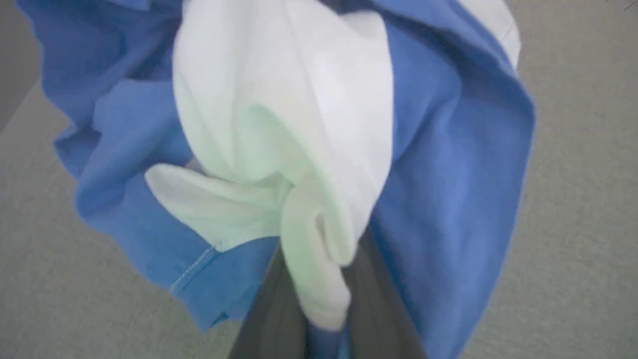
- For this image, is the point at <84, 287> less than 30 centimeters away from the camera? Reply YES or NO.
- YES.
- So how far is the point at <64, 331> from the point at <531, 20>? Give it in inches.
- 14.9 inches.
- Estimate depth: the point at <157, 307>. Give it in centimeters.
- 12.9 centimeters.
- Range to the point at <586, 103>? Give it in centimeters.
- 16.0 centimeters.
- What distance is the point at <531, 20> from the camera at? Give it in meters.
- 0.180 meters.
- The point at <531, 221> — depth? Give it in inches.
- 5.5 inches.
